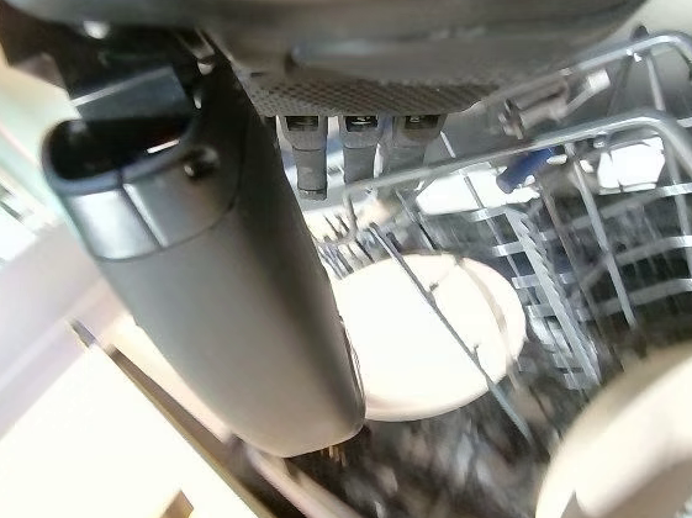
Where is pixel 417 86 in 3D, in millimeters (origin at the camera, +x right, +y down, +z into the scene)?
(13, -31, 69)

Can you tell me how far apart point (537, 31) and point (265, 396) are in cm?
7.9

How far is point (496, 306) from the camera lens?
0.350 m

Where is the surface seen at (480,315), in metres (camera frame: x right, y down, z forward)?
(0.127, 0.053, 0.356)

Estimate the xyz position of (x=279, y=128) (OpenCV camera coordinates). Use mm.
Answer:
(-23, -45, 128)

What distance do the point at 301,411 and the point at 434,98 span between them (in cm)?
7.5

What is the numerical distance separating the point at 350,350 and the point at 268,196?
0.182 ft

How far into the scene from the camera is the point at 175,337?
2.55 inches

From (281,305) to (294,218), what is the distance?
0.053ft

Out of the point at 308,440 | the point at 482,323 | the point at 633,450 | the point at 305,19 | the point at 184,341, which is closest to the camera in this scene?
the point at 305,19

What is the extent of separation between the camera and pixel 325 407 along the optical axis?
3.58 inches

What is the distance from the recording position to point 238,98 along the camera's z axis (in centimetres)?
5.4

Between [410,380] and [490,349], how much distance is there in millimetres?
88

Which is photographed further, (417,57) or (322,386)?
(322,386)

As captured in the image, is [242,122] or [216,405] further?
[216,405]

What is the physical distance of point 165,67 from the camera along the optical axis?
46 mm

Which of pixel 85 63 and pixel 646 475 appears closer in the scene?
pixel 85 63

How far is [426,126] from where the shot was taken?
0.116m

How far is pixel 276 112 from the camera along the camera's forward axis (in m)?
0.081

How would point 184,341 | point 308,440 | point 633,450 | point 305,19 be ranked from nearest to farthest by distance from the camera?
point 305,19, point 184,341, point 308,440, point 633,450

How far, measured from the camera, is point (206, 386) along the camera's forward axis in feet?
0.248

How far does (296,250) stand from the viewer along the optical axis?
6.9 centimetres
